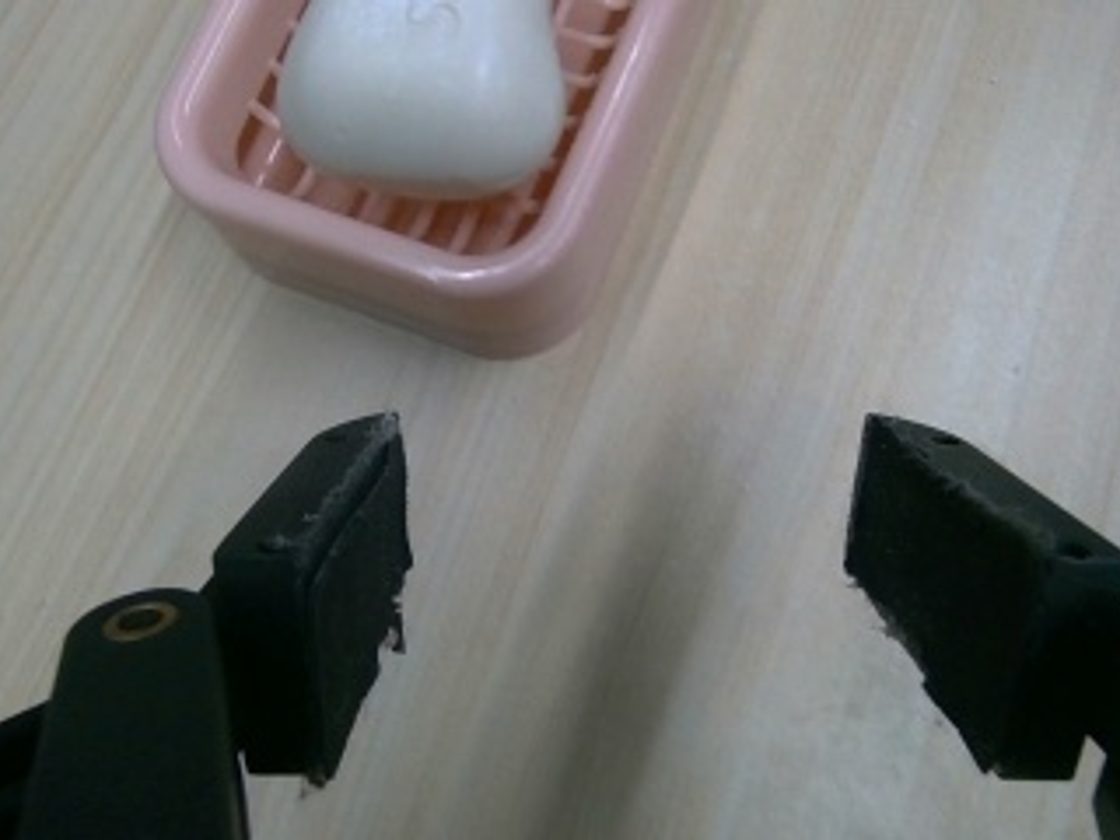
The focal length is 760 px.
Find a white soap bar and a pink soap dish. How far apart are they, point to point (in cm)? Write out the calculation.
White soap bar: pixel (421, 78), depth ≈ 12.3 cm
Pink soap dish: pixel (477, 271), depth ≈ 13.1 cm
Gap across the image ≈ 3.1 cm
Depth gap = 13.1 - 12.3 = 0.8 cm
Total distance = sqrt(gap across the image^2 + depth gap^2) = sqrt(3.1^2 + 0.8^2) = 3.2 cm
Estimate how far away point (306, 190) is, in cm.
15.2
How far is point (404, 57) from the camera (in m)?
0.123
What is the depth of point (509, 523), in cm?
15.4
